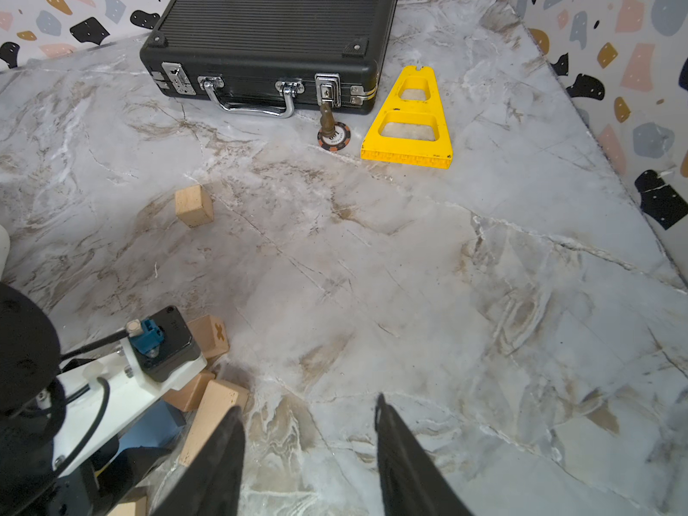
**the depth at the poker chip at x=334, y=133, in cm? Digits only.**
34.6

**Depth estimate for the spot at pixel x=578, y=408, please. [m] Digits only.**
0.251

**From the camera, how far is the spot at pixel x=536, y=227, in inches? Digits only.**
12.0

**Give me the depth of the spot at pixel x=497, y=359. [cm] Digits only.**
26.4

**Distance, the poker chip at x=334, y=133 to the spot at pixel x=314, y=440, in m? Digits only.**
0.300

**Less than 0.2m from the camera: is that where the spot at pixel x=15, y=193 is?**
no

